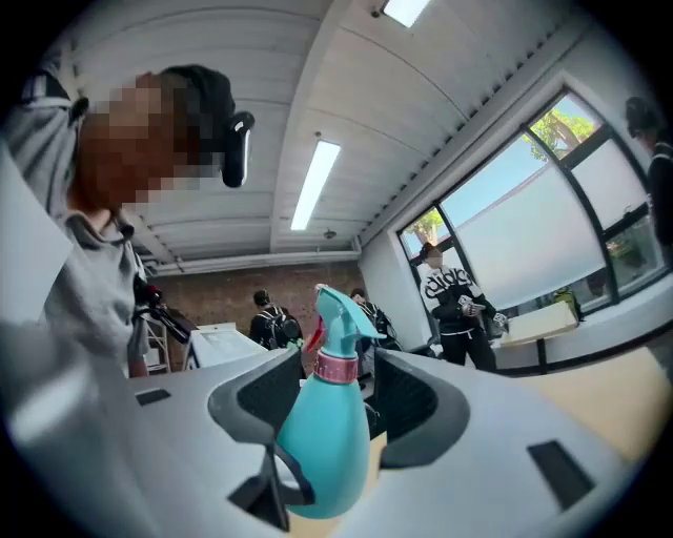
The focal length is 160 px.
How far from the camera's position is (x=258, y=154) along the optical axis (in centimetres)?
125.6

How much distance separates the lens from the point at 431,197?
6.627 feet

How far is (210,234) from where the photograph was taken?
6.626 feet

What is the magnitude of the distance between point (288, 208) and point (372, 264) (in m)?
1.98

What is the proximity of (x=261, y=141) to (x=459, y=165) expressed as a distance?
2257 millimetres

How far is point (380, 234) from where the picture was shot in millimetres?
2974

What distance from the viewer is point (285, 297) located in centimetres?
275.8

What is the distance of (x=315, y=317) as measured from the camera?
2837mm

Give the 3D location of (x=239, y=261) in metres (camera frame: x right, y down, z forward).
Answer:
(-1.522, -0.167, 2.266)

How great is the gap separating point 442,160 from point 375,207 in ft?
4.10

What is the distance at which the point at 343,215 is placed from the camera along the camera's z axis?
258.9 cm

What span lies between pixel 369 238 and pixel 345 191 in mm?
1256

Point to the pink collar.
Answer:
(337, 366)

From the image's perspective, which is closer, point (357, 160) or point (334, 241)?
point (357, 160)

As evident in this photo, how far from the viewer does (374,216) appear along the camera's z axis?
9.263 feet

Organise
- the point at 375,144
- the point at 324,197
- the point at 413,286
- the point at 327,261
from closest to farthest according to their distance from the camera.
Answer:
the point at 375,144 < the point at 324,197 < the point at 413,286 < the point at 327,261

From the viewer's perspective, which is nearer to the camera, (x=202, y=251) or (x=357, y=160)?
(x=357, y=160)

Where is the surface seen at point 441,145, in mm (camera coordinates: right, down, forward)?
(1336, -1608, 1475)
